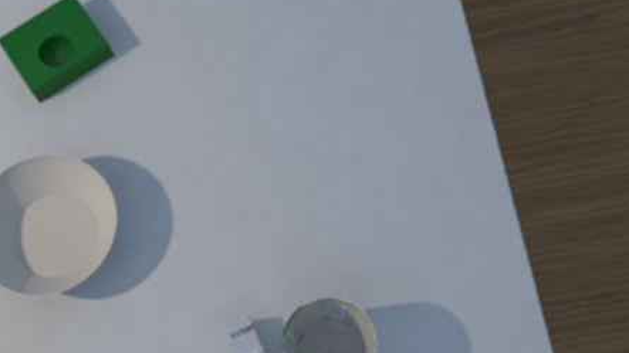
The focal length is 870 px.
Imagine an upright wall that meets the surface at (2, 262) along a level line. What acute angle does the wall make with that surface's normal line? Approx. 51°.
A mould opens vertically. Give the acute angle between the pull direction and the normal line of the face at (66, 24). Approx. 0°.
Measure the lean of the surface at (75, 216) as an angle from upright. Approx. 90°.
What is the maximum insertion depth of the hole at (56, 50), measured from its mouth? Approx. 1.7 cm.
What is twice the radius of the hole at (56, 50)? Approx. 4.7 cm.
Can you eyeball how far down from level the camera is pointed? Approx. 69°.
